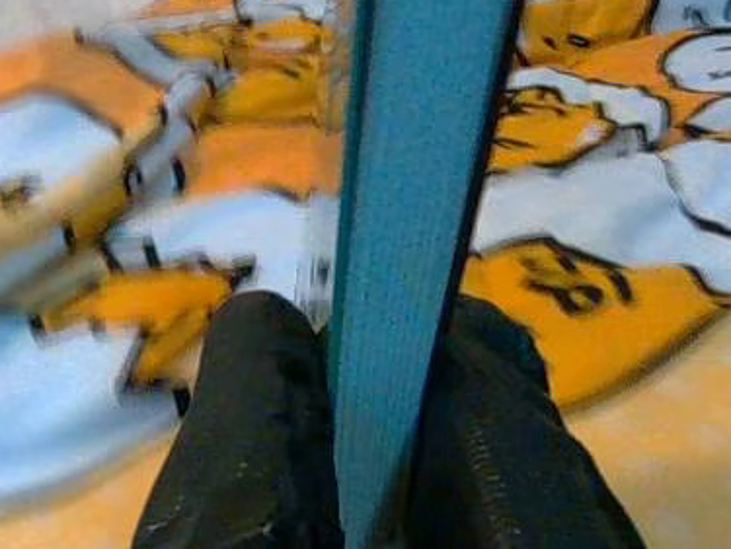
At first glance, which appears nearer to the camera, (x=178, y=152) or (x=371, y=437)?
(x=371, y=437)

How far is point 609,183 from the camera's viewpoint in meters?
0.41

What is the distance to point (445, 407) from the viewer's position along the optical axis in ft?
0.23

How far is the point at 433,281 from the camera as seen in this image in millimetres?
67

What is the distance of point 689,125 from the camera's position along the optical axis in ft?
1.57

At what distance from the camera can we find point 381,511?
0.240ft

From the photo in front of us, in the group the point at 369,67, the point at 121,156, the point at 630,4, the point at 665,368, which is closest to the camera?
the point at 369,67

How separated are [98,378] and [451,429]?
0.865ft

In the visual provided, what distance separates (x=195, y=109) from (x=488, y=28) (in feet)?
1.50

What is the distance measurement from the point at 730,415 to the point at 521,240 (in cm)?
12.9

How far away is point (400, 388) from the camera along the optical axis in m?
0.07

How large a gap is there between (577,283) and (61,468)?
0.716ft

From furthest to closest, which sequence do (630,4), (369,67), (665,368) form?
(630,4) → (665,368) → (369,67)

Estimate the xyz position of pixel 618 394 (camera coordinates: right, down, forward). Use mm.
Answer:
(88, 42, 285)

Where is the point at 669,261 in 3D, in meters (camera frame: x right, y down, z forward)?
(0.129, -0.005, 0.350)

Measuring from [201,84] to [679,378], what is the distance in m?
0.35

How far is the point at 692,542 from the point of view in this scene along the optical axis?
0.23 m

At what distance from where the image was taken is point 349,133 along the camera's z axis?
2.49 inches

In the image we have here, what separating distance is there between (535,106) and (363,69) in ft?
1.61

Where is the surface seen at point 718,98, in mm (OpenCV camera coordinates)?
(219, -110, 514)

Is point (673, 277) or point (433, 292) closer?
point (433, 292)

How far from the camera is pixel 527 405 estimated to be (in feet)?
0.23

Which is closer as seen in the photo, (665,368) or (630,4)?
(665,368)
